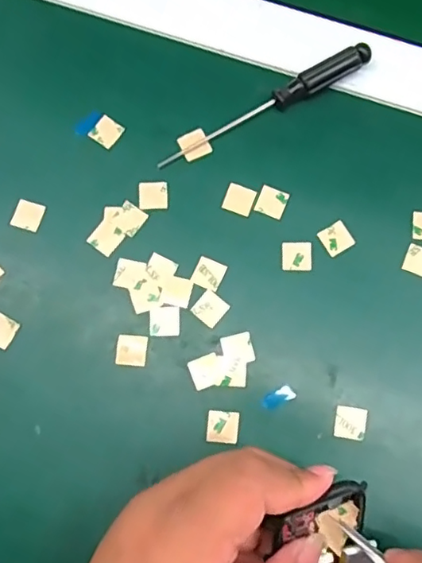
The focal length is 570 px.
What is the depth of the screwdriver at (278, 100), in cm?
31.5
